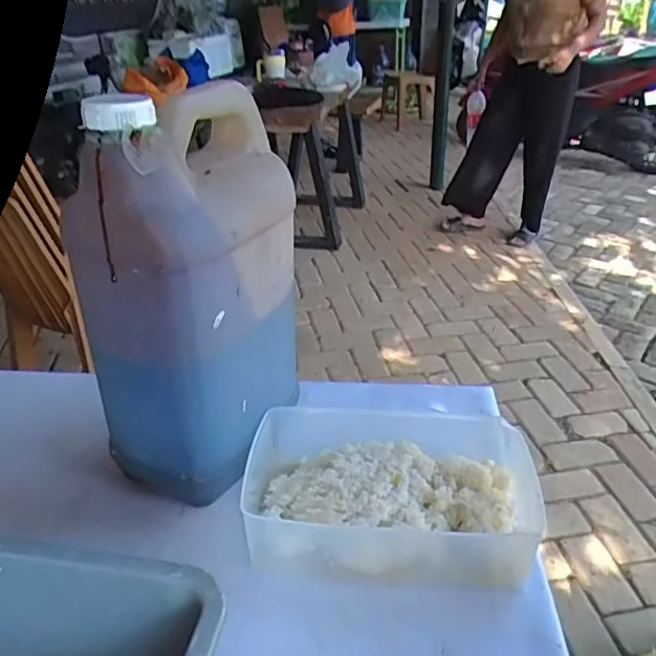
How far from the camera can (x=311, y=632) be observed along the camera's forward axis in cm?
42.3

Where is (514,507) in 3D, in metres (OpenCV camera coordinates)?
(0.153, 0.148, 0.503)

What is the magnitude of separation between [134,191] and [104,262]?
6.3 cm

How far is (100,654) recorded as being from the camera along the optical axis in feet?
1.207

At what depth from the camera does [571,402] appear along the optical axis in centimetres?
189.3

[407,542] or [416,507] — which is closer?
[407,542]

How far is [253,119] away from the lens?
19.76 inches

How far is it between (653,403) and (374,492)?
5.633ft

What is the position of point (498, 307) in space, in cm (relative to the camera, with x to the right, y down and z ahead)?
(68.6, -8.2, 245.8)

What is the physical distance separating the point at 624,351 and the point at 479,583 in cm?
198.0

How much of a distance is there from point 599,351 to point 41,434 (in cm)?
198.1

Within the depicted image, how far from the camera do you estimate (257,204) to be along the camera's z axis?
1.539 ft

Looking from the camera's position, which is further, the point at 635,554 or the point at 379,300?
the point at 379,300

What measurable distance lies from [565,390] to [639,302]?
752 millimetres

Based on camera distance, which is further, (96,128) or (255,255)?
(255,255)

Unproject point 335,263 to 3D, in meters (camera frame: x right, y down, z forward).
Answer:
(0.037, -0.306, 2.897)

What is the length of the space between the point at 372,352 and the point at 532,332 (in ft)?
1.931

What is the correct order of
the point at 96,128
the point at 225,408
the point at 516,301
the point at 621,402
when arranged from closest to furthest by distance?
the point at 96,128, the point at 225,408, the point at 621,402, the point at 516,301

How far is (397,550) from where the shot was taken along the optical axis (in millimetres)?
440

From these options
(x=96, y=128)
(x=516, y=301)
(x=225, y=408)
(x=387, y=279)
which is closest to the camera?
(x=96, y=128)

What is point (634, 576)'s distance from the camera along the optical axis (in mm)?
1353

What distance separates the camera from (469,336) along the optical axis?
2.252 metres

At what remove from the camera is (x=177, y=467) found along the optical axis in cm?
49.7
